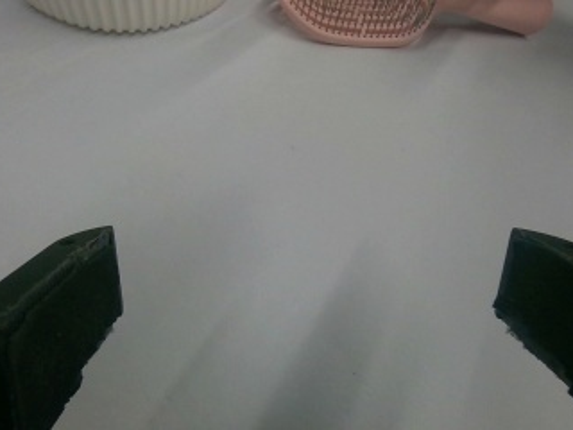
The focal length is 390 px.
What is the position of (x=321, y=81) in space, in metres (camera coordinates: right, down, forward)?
(0.022, -0.083, 0.243)

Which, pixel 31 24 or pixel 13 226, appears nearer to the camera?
pixel 13 226

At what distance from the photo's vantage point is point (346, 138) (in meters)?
0.215

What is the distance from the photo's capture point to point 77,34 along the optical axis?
22.7 centimetres

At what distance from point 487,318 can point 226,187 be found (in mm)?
125

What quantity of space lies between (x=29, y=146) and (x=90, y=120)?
30mm

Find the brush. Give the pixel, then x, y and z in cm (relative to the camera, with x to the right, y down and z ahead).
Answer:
(359,18), at (5.2, -14.1, 28.0)

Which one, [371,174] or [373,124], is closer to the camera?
[371,174]

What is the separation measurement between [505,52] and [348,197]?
22.2 cm

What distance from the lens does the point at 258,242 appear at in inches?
6.47

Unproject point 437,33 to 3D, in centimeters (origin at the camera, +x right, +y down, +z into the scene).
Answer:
(12.0, -14.4, 31.0)

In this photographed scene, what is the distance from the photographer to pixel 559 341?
0.245 feet

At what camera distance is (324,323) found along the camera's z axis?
14.8cm

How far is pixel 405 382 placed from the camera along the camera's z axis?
14.0 centimetres

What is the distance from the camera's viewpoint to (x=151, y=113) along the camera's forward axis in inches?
7.84

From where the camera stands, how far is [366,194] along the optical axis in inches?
7.57

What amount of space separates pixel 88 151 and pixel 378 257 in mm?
141

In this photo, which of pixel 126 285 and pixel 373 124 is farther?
pixel 373 124
